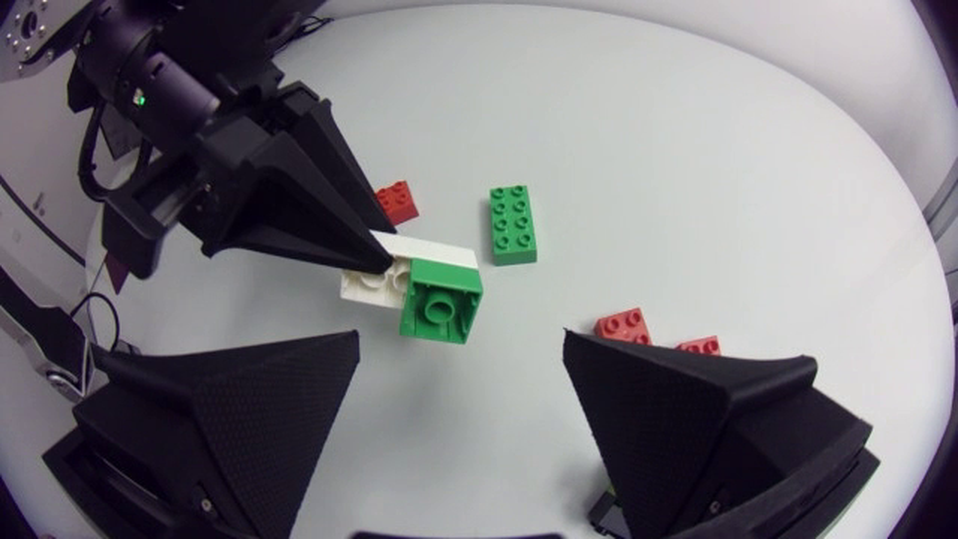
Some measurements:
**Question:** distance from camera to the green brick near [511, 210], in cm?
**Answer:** 26 centimeters.

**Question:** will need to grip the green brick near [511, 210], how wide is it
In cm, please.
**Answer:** 3 centimeters.

